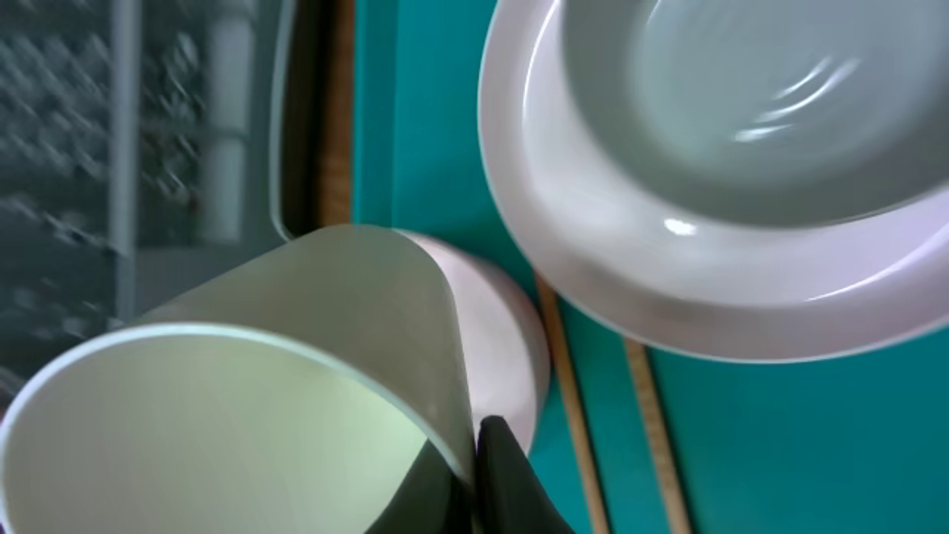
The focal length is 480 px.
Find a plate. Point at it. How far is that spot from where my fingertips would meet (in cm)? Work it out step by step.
Where the fingertips would meet: at (469, 441), depth ≈ 9.5 cm
Plate: at (719, 289), depth ≈ 17.6 cm
Ahead = object depth - fingertip depth = 17.6 - 9.5 = 8.1 cm
Right of the fingertips ≈ 9.2 cm
Down from the fingertips ≈ -2.6 cm
Distance = √(ahead² + right² + down²) = √(8.1² + 9.2² + (-2.6)²) = 12.5 cm
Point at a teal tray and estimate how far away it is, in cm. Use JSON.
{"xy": [811, 439], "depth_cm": 17.3}
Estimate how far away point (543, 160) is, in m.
0.200
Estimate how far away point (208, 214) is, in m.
0.222
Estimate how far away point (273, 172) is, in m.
0.241
